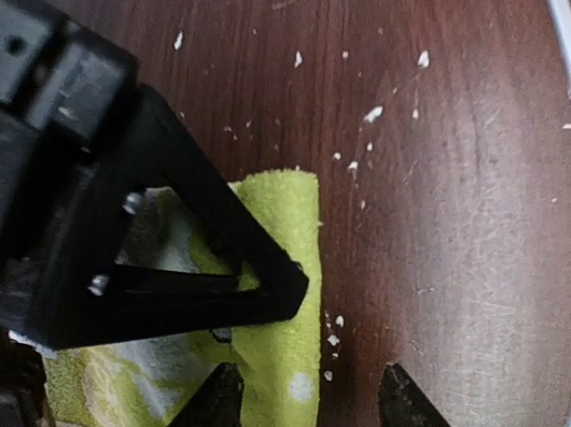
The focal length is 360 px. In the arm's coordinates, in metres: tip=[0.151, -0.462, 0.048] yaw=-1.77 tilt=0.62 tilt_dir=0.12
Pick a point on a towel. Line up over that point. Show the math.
Towel: at (119, 393)
Where the gripper would land: (326, 354)
Offset right in the image ≈ -0.088 m
Offset up in the image ≈ -0.028 m
Image right, in the arm's axes = (cos(yaw), sin(yaw)) = (cos(-1.77), sin(-1.77)) = (-0.198, -0.980)
Image up, in the arm's axes = (-sin(yaw), cos(yaw)) = (0.980, -0.198)
Move = offset right * image right + offset up * image up = -0.088 * (-0.198, -0.980) + (-0.028) * (0.980, -0.198) = (-0.010, 0.092) m
Goal = tip + move = (0.151, -0.462) + (-0.010, 0.092) = (0.141, -0.370) m
Distance to move = sqrt((-0.010)^2 + 0.092^2) = 0.093 m
Lined up already (within 0.02 m)? 0.093 >= 0.02, so no
